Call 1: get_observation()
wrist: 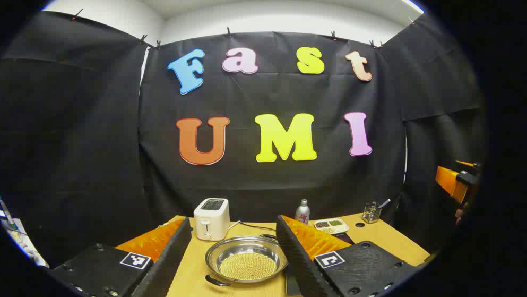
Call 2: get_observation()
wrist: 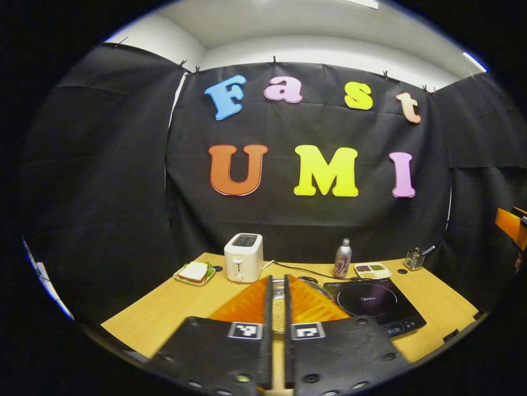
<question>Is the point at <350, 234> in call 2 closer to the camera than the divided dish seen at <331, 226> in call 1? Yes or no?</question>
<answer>No</answer>
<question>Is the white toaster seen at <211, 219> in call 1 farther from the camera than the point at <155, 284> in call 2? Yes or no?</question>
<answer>No</answer>
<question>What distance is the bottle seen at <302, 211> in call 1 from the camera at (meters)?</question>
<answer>~0.628 m</answer>
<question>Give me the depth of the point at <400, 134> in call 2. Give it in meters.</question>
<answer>~0.757 m</answer>
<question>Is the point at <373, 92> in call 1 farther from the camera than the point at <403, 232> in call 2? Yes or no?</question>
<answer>Yes</answer>
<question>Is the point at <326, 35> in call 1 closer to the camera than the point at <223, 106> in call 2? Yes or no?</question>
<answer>No</answer>
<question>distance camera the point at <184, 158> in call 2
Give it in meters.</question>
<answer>~0.895 m</answer>
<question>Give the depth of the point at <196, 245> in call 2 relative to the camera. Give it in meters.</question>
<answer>~0.917 m</answer>
